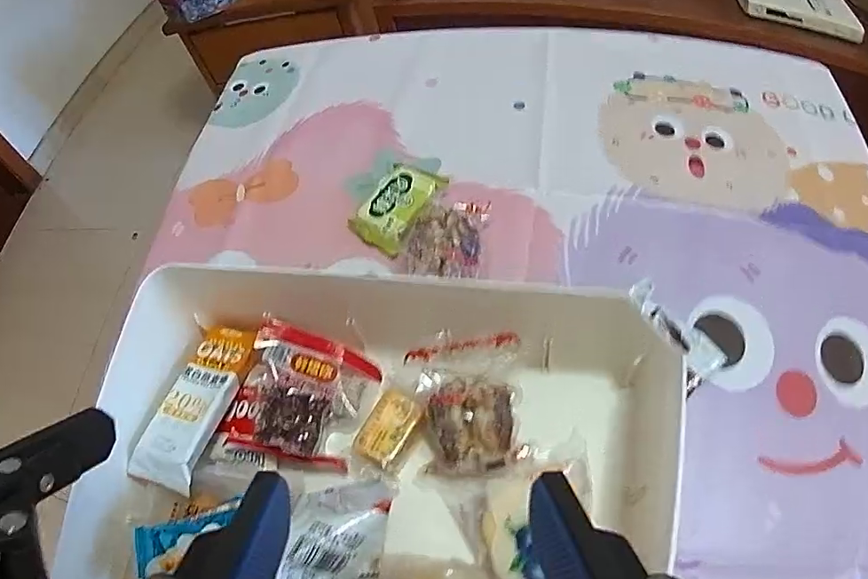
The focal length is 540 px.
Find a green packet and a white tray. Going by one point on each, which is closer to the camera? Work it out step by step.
Green packet: pixel (384, 220), depth: about 38.1 cm
White tray: pixel (611, 385), depth: about 31.1 cm
Depths: 31.1 < 38.1
Closer: white tray
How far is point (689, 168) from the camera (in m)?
0.369
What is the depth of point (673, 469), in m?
0.210
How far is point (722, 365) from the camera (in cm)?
30.3
